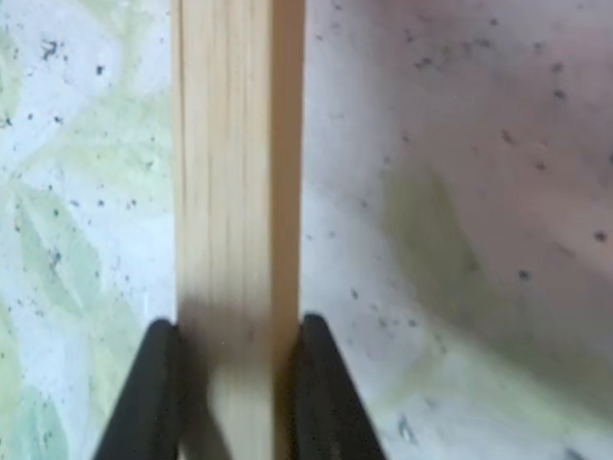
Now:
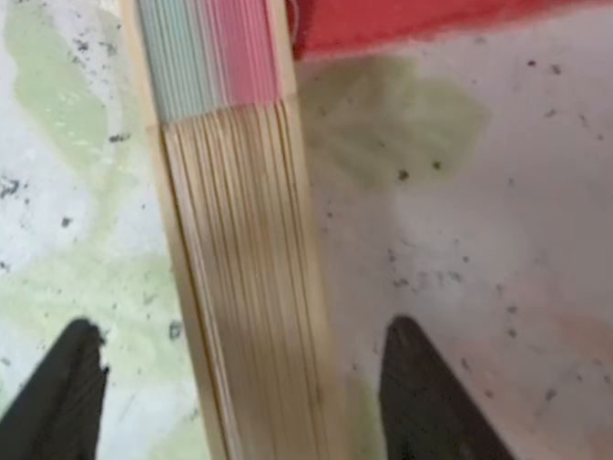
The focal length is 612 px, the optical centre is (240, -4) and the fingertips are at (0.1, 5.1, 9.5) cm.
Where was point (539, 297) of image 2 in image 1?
[590, 47]
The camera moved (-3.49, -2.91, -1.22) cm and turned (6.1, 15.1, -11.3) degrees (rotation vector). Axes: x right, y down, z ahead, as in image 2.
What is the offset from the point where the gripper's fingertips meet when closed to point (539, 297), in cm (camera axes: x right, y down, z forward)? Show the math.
In image 1: (590, 47)
Lens distortion: small
Corrected for the turn = (590, 47) rotated by (-6.1, -15.1, 11.3) degrees = (384, 152)
Shift in x = 384 - 539 = -155 px
Pixels from centre = 384 - 240 = 144 px
Depth = (focal length * move right - pixels from centre * move ahead) / shift = (612 * (-3.49) - 144 * (-1.22)) / (-155) = (-2135.88 - (-175.68)) / (-155) = -1960.2 / (-155) = 12.6 cm
Right of the camera ~ 6.2 cm
Down from the camera ~ 5.8 cm
From the fingertips = (right, down, depth) - fingertips = (6.2, 5.8, 12.6) - (0.1, 5.1, 9.5) = (6.1, 0.7, 3.1) cm
Between the fingers? no
